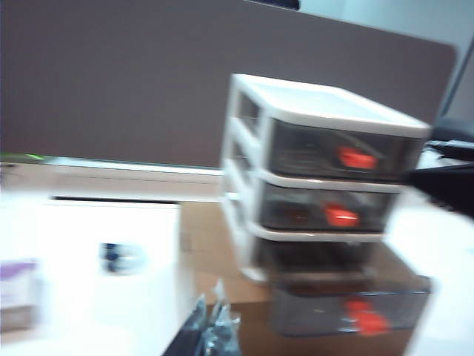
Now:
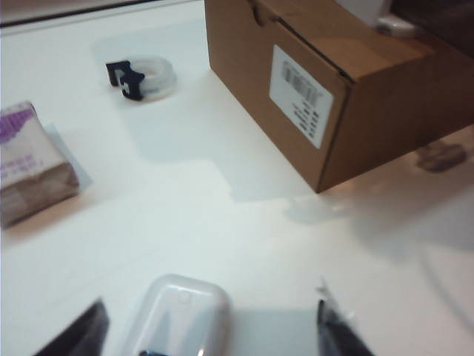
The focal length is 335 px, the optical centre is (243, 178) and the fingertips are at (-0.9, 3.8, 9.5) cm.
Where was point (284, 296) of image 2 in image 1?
out of view
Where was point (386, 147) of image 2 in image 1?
out of view
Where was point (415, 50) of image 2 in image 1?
[251, 296]
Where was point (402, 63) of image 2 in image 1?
[236, 302]
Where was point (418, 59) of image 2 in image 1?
[249, 303]
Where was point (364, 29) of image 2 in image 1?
[235, 271]
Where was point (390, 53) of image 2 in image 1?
[235, 293]
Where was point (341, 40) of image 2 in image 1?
[213, 276]
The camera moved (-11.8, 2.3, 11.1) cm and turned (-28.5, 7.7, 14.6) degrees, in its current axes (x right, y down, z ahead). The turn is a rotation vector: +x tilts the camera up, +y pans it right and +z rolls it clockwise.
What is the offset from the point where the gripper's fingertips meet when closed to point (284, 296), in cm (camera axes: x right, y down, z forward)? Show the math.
In image 1: out of view, so can't triangulate
Depth ≈ 18.5 cm
Right of the camera = (x − centre x) × depth / focal length = (284 − 243) × 18.5 / 335 = 2.3 cm
Down from the camera = (y − centre y) × depth / focal length = (296 − 178) × 18.5 / 335 = 6.5 cm
Offset = (right, down, depth) − fingertips = (2.3, 6.5, 18.5) − (-0.9, 3.8, 9.5) = (3.2, 2.7, 9.0) cm
Between the fingers? no
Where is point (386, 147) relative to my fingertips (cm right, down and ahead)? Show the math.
In image 1: out of view, so can't triangulate
Depth ≈ 23.5 cm
Right of the camera = (x − centre x) × depth / focal length = (386 − 243) × 23.5 / 335 = 10.0 cm
Down from the camera = (y − centre y) × depth / focal length = (147 − 178) × 23.5 / 335 = -2.2 cm
Offset = (right, down, depth) − fingertips = (10.0, -2.2, 23.5) − (-0.9, 3.8, 9.5) = (10.9, -6.0, 14.0) cm
Between the fingers? no
